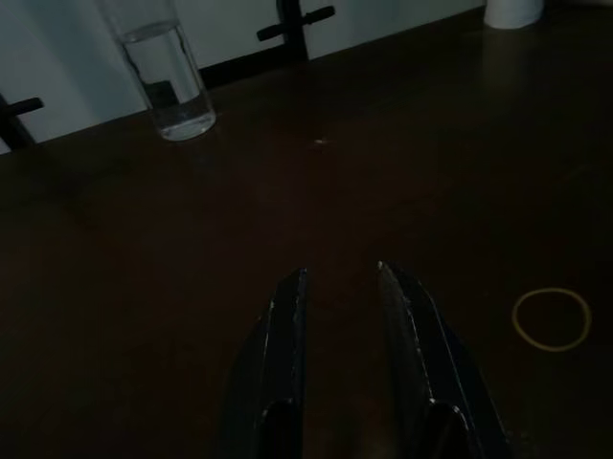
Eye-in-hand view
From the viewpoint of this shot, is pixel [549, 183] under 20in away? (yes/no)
yes

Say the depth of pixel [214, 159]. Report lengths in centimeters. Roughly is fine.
It's roughly 42cm from the lens.

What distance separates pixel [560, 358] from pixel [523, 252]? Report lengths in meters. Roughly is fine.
Looks like 0.07m.

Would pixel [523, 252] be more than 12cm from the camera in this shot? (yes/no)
yes

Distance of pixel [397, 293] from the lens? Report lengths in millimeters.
Estimated at 92mm.

